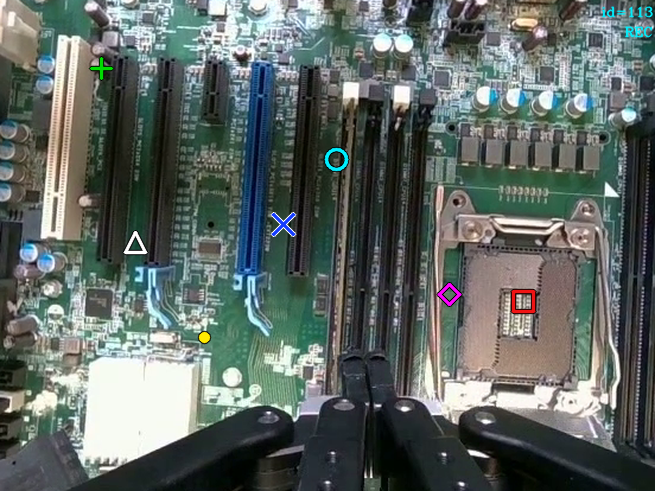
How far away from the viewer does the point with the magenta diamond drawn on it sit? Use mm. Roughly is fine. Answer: about 201 millimeters
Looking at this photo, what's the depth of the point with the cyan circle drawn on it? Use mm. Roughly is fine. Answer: about 203 millimeters
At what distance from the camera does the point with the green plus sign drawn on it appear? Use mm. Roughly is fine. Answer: about 195 millimeters
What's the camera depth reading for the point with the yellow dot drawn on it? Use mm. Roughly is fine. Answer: about 204 millimeters
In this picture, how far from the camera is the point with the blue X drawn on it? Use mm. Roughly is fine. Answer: about 204 millimeters
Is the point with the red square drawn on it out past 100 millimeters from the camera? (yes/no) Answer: yes
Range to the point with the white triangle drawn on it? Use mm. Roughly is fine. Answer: about 205 millimeters
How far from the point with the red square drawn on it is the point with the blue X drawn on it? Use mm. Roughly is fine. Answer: about 109 millimeters
